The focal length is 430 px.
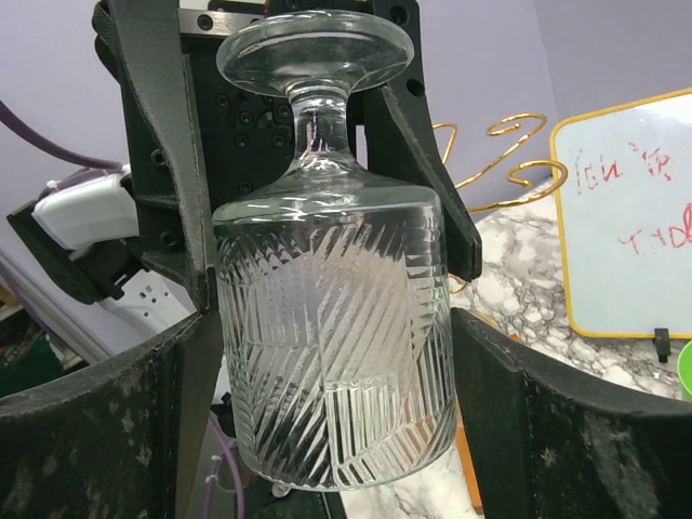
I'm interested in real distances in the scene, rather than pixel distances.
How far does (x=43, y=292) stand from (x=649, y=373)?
35.33 inches

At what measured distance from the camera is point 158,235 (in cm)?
15.8

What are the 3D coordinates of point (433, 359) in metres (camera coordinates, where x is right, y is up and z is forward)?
(0.022, -0.025, 0.110)

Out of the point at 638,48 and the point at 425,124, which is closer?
the point at 425,124

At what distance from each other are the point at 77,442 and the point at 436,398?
7.9 cm

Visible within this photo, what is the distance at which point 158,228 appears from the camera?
0.158 m

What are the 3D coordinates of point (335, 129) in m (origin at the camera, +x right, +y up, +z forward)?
(-0.004, 0.039, 0.125)

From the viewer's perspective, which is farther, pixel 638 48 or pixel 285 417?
pixel 638 48

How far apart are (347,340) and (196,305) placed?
3.8 cm

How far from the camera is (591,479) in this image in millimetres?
60

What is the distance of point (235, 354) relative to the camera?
4.28 inches

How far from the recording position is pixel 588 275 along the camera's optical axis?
532mm

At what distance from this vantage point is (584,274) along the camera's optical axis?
0.535 meters

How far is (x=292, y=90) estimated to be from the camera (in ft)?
0.405

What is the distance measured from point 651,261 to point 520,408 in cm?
52.1

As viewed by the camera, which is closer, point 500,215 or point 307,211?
point 307,211

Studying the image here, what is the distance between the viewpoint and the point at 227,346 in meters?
0.113

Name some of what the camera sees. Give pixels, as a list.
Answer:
- glass (324, 389)
